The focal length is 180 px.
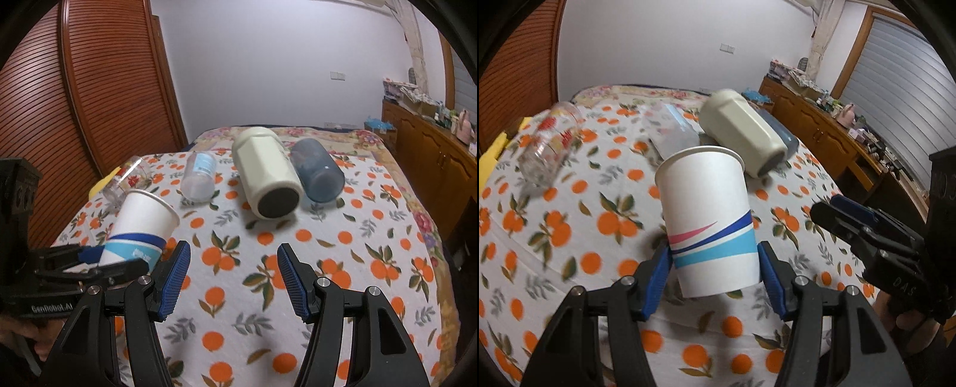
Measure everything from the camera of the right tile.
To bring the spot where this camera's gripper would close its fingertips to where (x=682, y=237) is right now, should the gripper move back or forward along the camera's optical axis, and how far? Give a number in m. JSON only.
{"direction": "back", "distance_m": 0.034}

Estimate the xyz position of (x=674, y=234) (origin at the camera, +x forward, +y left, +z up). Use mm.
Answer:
(102, 24, -21)

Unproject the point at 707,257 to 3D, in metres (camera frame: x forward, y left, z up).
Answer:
(0.089, 0.004, -0.031)

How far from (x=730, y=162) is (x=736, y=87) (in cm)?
236.6

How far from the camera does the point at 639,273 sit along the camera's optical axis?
79mm

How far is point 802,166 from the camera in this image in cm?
36.4

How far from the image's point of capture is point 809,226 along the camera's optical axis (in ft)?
0.80

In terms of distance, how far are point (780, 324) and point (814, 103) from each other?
1946 mm

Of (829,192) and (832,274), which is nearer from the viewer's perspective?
(832,274)

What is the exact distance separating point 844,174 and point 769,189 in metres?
1.32

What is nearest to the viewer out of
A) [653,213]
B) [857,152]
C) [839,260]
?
[653,213]

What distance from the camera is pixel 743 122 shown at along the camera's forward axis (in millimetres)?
240

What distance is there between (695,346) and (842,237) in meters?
0.14

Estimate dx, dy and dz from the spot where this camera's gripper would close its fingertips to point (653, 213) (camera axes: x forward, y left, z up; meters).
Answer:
(0.051, 0.064, 0.018)

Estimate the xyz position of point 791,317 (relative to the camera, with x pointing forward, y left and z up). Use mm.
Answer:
(62, -33, -52)

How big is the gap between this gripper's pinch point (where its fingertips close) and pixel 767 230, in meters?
0.10

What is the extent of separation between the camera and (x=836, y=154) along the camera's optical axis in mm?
1214

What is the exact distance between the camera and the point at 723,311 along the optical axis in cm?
13.7

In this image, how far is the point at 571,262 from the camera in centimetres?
11.7

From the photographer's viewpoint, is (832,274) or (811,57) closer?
(832,274)

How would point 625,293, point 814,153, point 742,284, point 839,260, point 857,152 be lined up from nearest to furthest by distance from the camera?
point 625,293, point 742,284, point 839,260, point 857,152, point 814,153

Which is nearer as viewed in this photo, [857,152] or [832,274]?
[832,274]

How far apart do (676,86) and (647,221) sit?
2.15 m

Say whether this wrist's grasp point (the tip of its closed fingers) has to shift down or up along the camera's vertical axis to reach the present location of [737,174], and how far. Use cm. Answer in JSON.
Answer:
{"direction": "up", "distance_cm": 5.0}

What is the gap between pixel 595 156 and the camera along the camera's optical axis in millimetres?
205

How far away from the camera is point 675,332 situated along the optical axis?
0.11 meters

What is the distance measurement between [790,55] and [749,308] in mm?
2683
